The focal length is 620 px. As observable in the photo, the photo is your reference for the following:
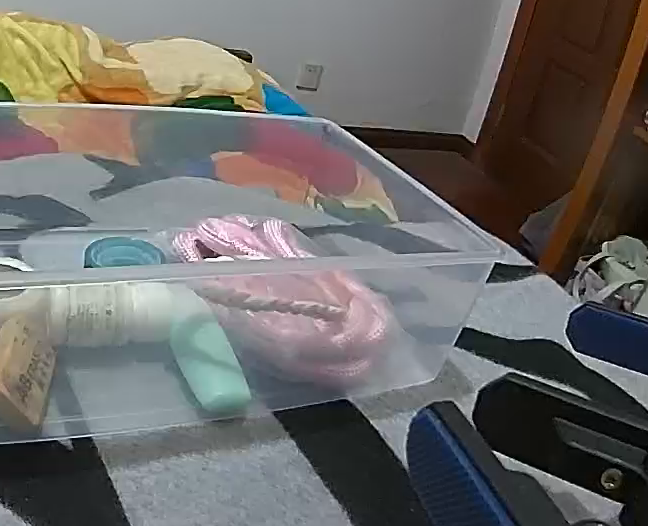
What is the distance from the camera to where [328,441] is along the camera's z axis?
238 millimetres

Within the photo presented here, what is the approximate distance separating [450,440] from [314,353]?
0.136 meters

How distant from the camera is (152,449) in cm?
20.8

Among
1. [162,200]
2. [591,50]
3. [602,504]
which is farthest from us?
[591,50]

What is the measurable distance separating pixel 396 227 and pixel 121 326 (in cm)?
17.8

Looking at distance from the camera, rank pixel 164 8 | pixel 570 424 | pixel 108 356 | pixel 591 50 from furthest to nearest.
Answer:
1. pixel 591 50
2. pixel 164 8
3. pixel 108 356
4. pixel 570 424

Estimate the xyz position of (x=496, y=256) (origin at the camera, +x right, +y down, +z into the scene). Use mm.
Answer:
(75, -2, 260)

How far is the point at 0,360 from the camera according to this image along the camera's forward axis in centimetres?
16.2

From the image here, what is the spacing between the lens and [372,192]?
1.100 ft

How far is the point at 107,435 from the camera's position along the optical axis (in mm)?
205

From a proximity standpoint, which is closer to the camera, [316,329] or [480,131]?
[316,329]

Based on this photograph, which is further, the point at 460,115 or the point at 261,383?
the point at 460,115

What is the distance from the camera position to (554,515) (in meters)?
0.079

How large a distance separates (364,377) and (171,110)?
169 millimetres

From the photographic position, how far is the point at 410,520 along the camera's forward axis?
0.213 meters

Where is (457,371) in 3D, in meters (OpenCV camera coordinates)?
(0.070, 0.054, 0.307)

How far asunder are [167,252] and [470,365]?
0.171m

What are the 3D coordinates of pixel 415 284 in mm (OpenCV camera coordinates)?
(36, 8, 240)

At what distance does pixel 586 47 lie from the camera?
6.799 ft

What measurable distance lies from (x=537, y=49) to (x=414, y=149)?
2.257 feet

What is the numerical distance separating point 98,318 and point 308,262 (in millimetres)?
72

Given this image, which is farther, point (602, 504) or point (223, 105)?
point (223, 105)

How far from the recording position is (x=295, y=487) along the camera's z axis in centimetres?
21.3
